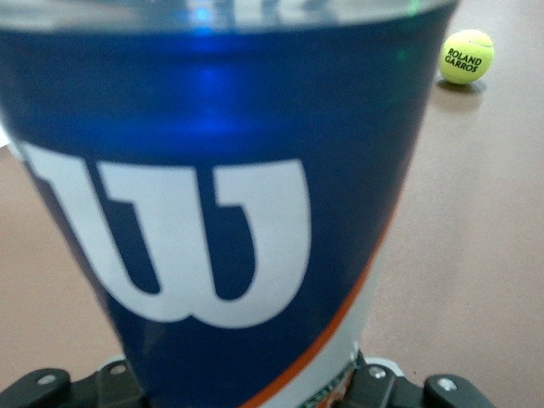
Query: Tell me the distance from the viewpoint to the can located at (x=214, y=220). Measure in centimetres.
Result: 7.4 centimetres.
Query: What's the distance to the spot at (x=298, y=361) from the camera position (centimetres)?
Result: 8.6 centimetres.
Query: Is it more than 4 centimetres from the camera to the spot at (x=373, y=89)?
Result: Yes.
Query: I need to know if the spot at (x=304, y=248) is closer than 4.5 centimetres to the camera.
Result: No.
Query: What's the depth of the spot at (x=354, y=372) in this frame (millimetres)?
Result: 113 millimetres.
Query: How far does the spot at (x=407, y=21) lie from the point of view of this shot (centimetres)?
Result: 8.0 centimetres.
